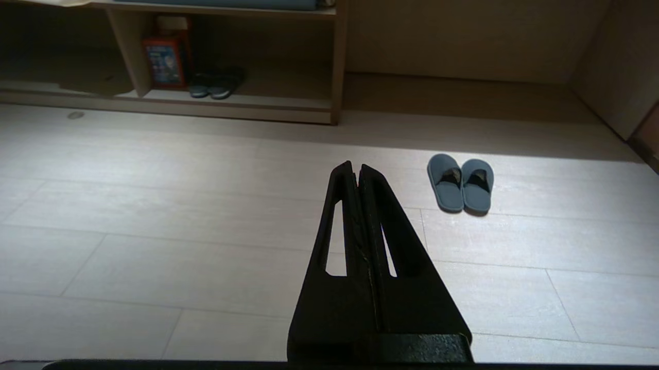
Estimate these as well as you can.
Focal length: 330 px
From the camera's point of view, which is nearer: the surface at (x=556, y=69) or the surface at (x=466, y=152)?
surface at (x=466, y=152)
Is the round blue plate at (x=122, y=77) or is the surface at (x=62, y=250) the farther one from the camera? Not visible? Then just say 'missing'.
missing
